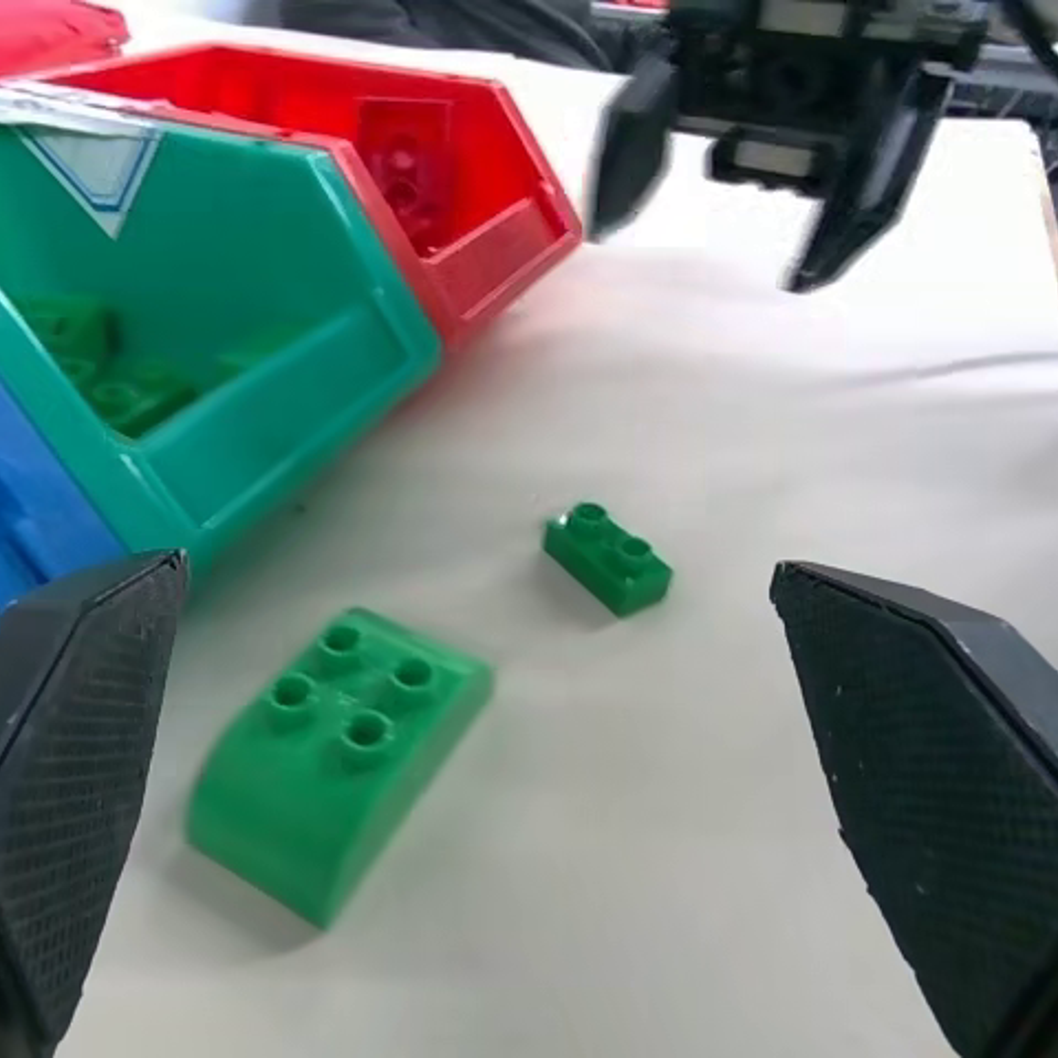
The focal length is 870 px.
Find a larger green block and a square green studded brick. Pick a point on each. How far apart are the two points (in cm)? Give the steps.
Larger green block: at (322, 765), depth: about 14.8 cm
Square green studded brick: at (616, 563), depth: about 20.7 cm
Gap in the image plane: about 7.1 cm
Depth gap = 20.7 - 14.8 = 5.9 cm
Total distance = sqrt(gap in the image plane^2 + depth gap^2) = sqrt(7.1^2 + 5.9^2) = 9.2 cm
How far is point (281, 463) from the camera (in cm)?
19.5
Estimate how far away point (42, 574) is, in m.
0.147
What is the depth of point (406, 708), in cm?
15.8
